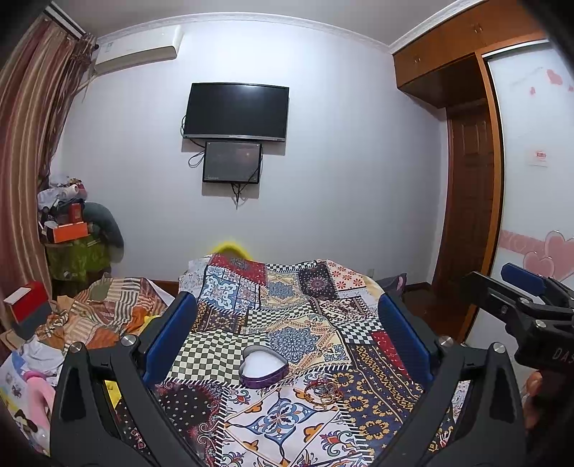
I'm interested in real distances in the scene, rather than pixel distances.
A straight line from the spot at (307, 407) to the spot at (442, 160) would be 2.48 m long.
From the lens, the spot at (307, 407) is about 0.26 m away.
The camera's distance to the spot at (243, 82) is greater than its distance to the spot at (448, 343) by 1.30 m.
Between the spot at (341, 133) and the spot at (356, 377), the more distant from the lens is the spot at (341, 133).
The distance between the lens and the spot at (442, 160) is 1.83 m.
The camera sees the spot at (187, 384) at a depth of 0.32 m.
